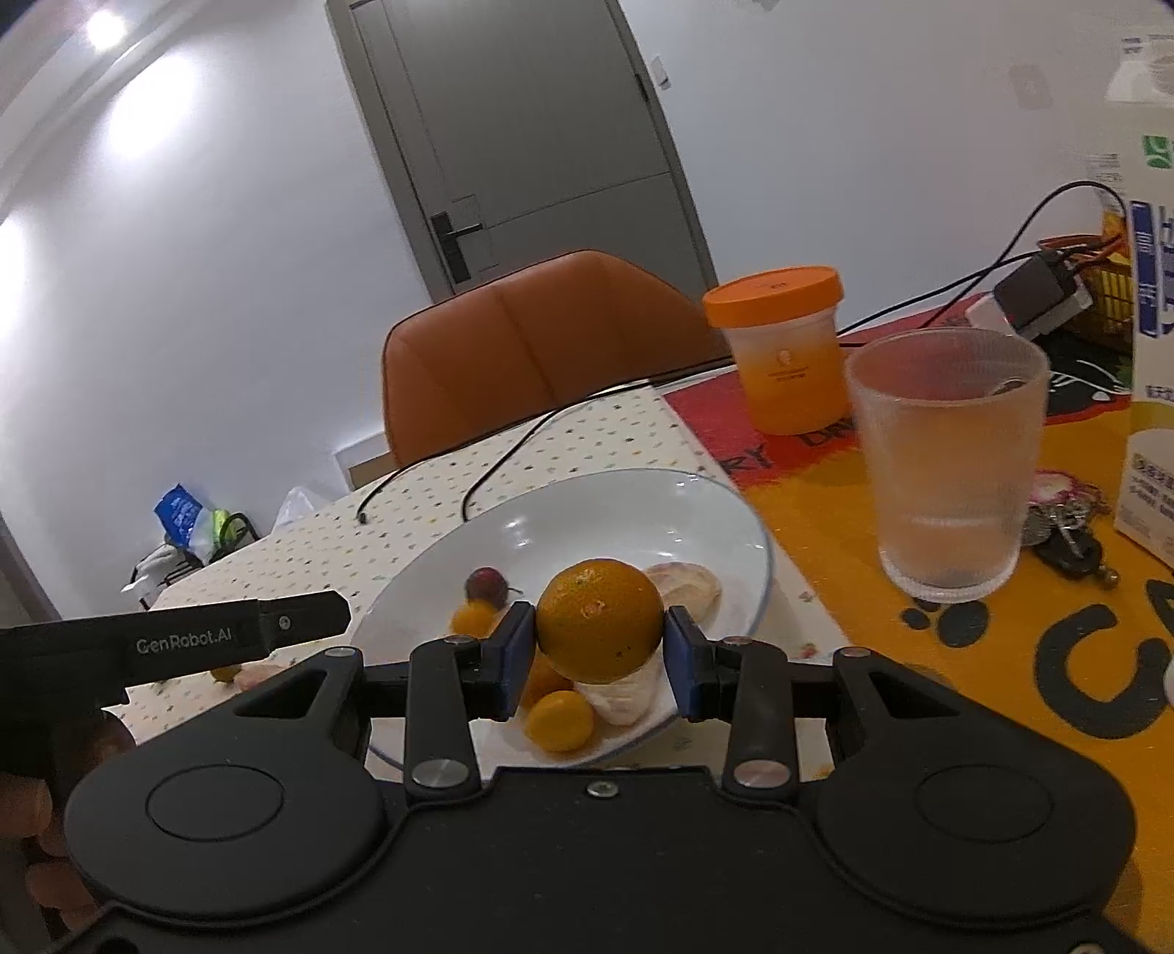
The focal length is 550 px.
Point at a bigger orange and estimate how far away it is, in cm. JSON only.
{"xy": [601, 614], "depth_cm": 12.4}
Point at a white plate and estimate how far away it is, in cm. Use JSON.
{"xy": [642, 518], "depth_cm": 29.8}
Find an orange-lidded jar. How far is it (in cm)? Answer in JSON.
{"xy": [776, 319], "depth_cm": 33.0}
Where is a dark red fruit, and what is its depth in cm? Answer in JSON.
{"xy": [486, 584], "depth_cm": 28.1}
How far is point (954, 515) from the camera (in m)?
0.174
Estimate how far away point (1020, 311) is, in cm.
32.6
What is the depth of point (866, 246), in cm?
85.3
